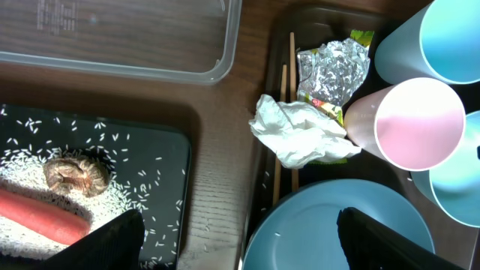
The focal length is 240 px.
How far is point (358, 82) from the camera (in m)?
0.231
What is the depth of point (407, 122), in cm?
24.1
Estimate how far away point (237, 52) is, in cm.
27.4
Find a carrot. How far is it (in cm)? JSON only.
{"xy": [46, 218], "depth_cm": 25.1}
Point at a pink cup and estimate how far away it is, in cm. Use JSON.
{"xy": [406, 120], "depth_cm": 24.2}
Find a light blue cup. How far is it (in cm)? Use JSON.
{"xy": [430, 49], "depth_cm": 25.5}
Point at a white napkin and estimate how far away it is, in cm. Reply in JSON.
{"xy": [297, 131], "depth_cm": 24.6}
